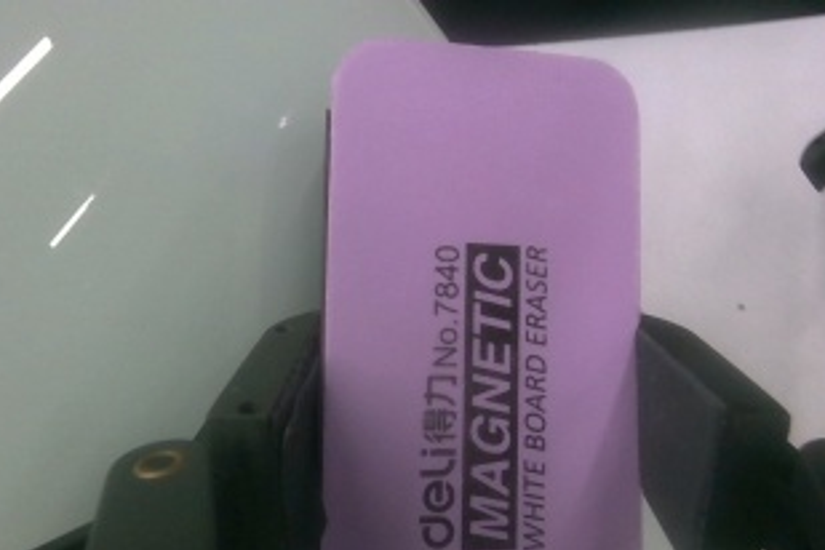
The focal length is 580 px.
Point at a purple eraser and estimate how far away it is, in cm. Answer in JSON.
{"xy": [481, 489], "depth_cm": 7.9}
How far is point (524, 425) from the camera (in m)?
0.081
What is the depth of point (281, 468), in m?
0.067
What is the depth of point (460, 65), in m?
0.086
